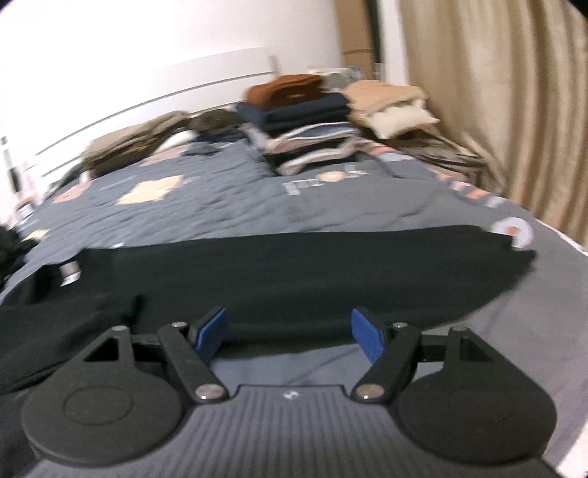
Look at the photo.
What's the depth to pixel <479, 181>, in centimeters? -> 104.0 cm, roughly.
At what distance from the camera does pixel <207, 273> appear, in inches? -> It's about 13.5 in away.
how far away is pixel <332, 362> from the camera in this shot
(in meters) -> Looks like 0.227 m.
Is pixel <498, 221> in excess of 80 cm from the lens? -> no
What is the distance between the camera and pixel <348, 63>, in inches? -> The camera is 61.8 in from pixel <348, 63>.
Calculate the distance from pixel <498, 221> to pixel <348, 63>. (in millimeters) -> Close to 1726 mm.
